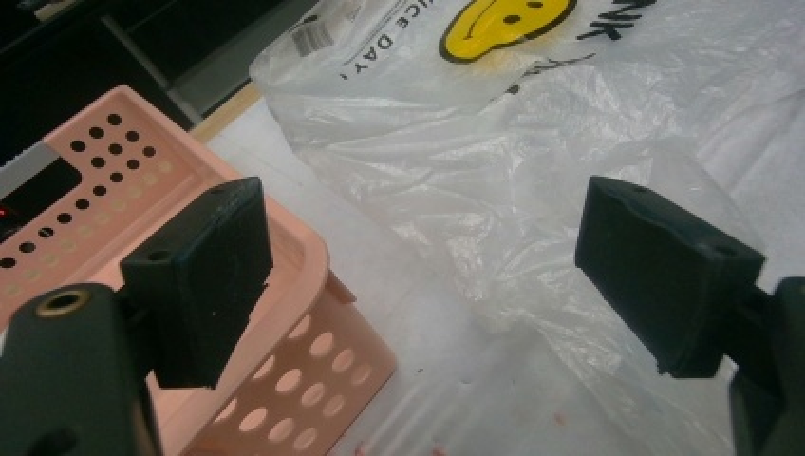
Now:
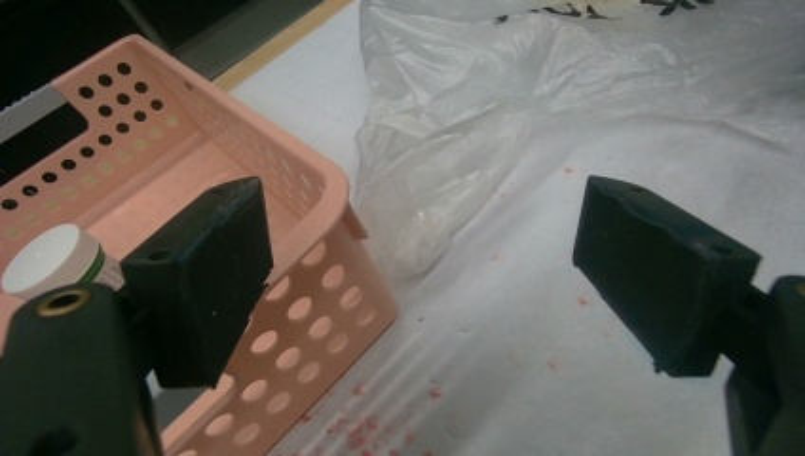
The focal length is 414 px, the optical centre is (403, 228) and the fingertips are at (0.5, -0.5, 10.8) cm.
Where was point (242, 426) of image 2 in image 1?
out of view
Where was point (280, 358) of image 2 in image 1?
[272, 432]
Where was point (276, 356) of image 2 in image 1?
[267, 432]
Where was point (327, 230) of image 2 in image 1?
[311, 303]
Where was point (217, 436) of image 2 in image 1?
out of view
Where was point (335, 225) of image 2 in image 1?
[319, 294]
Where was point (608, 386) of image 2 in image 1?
[618, 441]
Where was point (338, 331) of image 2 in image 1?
[333, 394]
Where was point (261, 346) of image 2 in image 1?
[249, 424]
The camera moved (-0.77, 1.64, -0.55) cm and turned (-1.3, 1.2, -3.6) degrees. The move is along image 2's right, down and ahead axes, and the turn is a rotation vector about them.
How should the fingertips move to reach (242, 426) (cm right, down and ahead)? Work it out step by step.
Same point in image 1: out of view, so can't triangulate
Depth by eye ≈ 14.4 cm
Right of the camera = (x - centre x) * depth / focal length = (242 - 403) * 14.4 / 414 = -5.6 cm
Down from the camera = (y - centre y) * depth / focal length = (426 - 228) * 14.4 / 414 = 6.9 cm
From the fingertips = (right, down, depth) - fingertips = (-5.6, 6.9, 14.4) - (0.5, -0.5, 10.8) = (-6.1, 7.4, 3.6) cm
Between the fingers? no
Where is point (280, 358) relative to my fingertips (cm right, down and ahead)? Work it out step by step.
Same point in image 1: (272, 432)
Lens distortion: small
With the camera's turn undone = (272, 432) rotated by (1.3, -1.2, 3.6) degrees = (252, 413)
Parallax in y = 413 - 358 = 55 px
Pixels from centre = 413 - 228 = 185 px
Depth = (focal length * move down - pixels from centre * move ahead) / parallax = (414 * 1.64 - 185 * (-0.55)) / 55 = (678.96 - (-101.75)) / 55 = 780.71 / 55 = 14.2 cm
Right of the camera = (x - centre x) * depth / focal length = (280 - 403) * 14.2 / 414 = -4.2 cm
Down from the camera = (y - centre y) * depth / focal length = (358 - 228) * 14.2 / 414 = 4.5 cm
From the fingertips = (right, down, depth) - fingertips = (-4.2, 4.5, 14.2) - (0.5, -0.5, 10.8) = (-4.7, 5.0, 3.4) cm
Between the fingers? no
